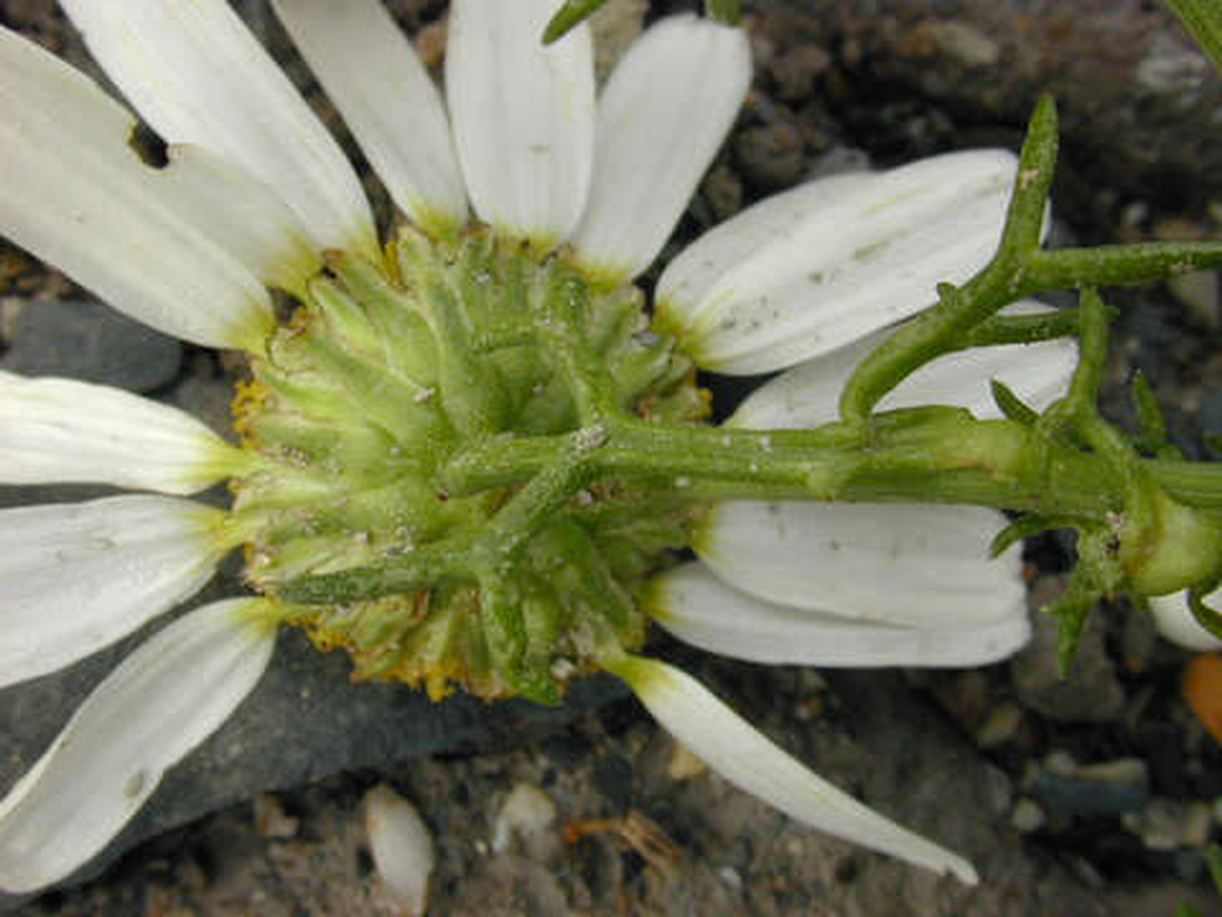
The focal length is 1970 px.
(1) Find the distance between the green bract at (423, 413) and the camera. Give it in cm.
Solution: 6 cm.
(2) depth from camera for the white petal at (818, 630)
Give it in cm.
Solution: 6 cm.
(3) i need the depth for the point at (670, 70)
Give it in cm.
Solution: 6 cm.
(4) What's the camera's distance to the point at (413, 324) in cm?
Solution: 6 cm.
(5) What's the camera's distance to the point at (1207, 722) in cm?
Solution: 7 cm.
